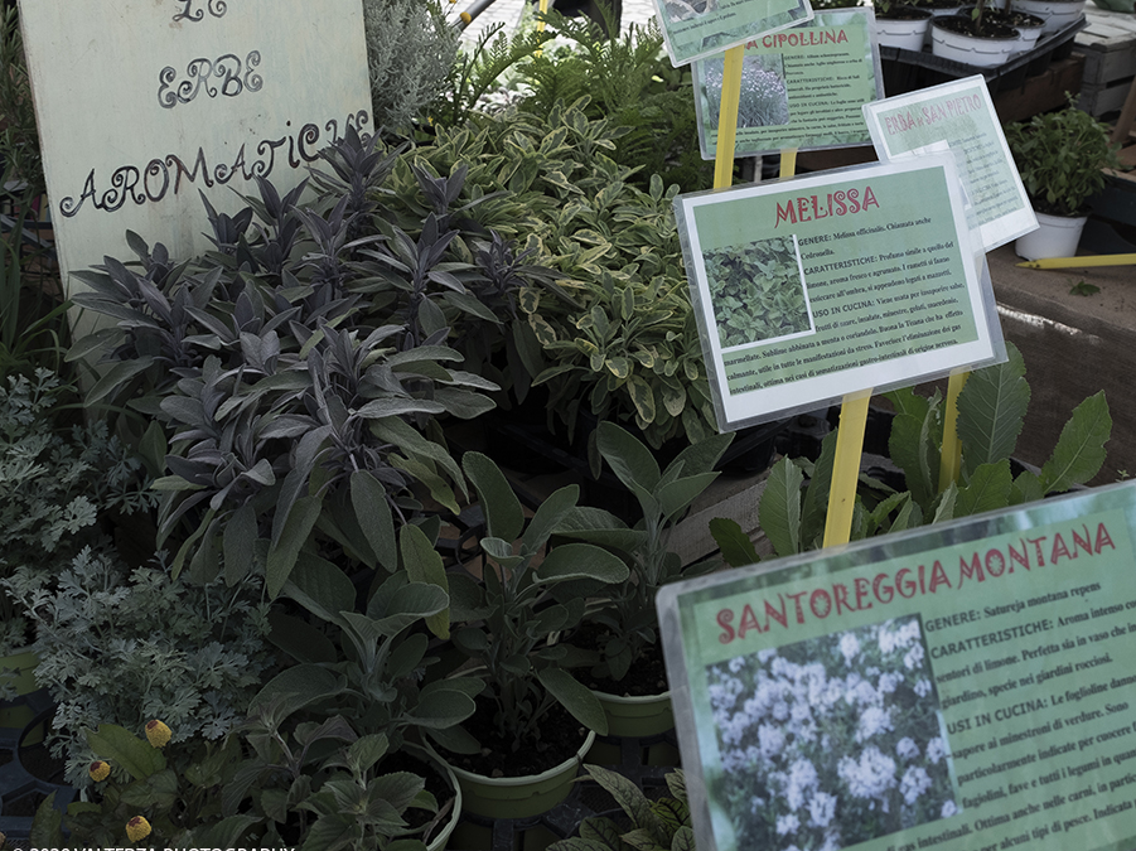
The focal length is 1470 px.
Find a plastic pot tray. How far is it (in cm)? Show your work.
Pixel: (990, 72)
Edges: (880, 58), (1073, 43)
Size in the image = √((1073 − 880)² + (58 − 43)²) = 194 px
Physical size ≈ 27.3 cm
Depth = focal length × physical size / size in the image = 1470 × 27.3 / 194 = 206.9 cm
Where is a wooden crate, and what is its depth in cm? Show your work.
Pixel: (1107, 58)
Edges: (1100, 115), (1113, 11)
Size in the image = √((1113 − 1100)² + (115 − 11)²) = 105 px
Physical size ≈ 16.3 cm
Depth = focal length × physical size / size in the image = 1470 × 16.3 / 105 = 228.2 cm
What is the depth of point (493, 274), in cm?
128.2
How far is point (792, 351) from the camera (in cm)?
88.4
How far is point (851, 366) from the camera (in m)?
0.897
